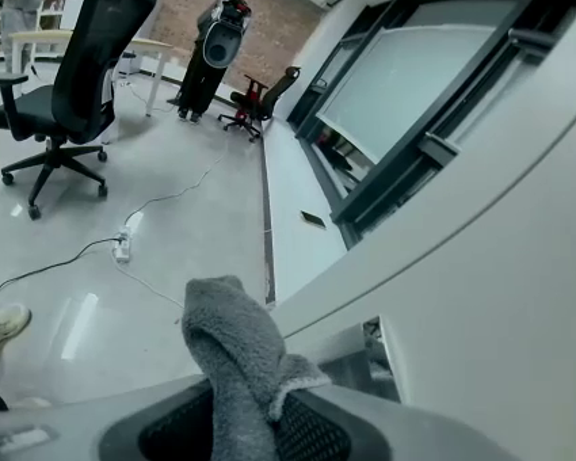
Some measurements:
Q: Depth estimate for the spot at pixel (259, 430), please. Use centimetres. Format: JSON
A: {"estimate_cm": 6.2}
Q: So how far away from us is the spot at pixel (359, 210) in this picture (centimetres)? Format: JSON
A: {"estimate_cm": 122.7}
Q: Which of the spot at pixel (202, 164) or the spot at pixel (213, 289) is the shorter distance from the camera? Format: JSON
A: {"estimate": "spot at pixel (213, 289)"}
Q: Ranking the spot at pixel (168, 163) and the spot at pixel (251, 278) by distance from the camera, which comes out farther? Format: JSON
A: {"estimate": "spot at pixel (168, 163)"}
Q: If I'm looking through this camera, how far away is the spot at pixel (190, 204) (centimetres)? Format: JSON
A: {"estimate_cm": 119.0}
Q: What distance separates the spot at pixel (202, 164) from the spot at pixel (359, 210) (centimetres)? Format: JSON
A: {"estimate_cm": 124.4}
